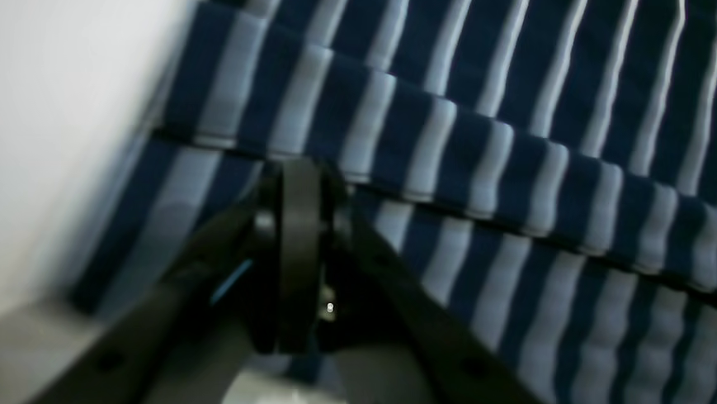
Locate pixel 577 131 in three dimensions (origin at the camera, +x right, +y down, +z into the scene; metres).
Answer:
(0.104, -0.034, 0.233)

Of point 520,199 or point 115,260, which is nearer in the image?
point 115,260

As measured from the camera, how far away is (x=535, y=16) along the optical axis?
0.228 m

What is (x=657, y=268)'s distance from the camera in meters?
0.235

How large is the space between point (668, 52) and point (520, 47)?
9.4 centimetres

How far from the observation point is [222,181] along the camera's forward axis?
15.9 centimetres

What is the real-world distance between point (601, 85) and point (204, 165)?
200mm

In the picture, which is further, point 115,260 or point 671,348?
point 671,348

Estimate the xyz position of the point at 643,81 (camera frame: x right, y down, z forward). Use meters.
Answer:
(0.146, -0.062, 0.253)

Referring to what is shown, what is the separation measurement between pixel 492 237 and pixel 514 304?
0.032 meters

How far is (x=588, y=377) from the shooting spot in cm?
22.3

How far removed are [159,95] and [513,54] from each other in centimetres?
16.1

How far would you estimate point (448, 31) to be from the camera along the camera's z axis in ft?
0.690

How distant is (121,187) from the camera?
0.146 m

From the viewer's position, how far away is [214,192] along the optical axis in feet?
0.516

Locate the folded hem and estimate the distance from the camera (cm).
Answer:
(490, 185), 20.3 cm

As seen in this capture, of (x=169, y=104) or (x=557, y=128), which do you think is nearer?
(x=169, y=104)

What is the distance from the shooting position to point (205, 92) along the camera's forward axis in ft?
0.513
